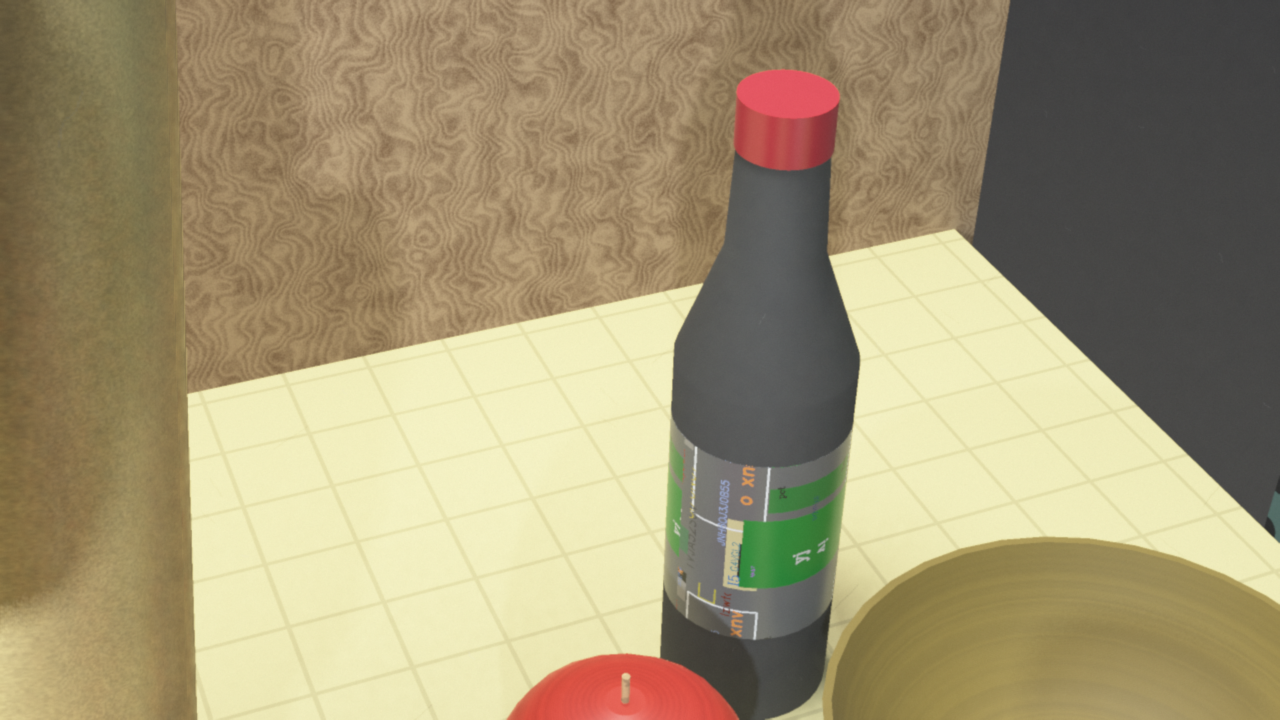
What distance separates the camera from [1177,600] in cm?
64.8

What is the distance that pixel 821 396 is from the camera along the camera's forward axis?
22.49 inches

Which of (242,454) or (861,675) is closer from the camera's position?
(861,675)

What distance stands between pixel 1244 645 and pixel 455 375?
34.9 centimetres

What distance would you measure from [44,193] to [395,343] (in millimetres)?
518

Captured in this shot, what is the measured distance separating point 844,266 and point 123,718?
579mm

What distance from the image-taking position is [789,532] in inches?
23.59

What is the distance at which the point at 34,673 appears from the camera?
0.339 metres

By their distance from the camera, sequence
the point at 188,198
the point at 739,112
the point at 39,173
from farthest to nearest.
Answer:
the point at 188,198 → the point at 739,112 → the point at 39,173

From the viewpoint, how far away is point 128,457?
0.335 meters

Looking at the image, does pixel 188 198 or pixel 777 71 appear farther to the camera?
pixel 188 198

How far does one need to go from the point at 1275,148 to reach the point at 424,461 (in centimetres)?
195.4

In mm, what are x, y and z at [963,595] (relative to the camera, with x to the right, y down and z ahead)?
(114, 83, 649)

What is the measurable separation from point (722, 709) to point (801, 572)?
67 millimetres

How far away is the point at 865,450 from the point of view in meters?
0.774

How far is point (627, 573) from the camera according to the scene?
2.326ft

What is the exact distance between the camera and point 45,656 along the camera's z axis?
1.110 feet

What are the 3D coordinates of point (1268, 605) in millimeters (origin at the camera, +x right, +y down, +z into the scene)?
(214, 84, 630)

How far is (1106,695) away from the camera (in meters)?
0.650

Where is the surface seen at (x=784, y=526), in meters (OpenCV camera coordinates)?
(0.047, 0.054, 0.597)

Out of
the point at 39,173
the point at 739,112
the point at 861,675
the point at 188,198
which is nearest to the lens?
the point at 39,173

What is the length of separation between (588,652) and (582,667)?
107mm

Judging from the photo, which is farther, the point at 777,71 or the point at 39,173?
the point at 777,71
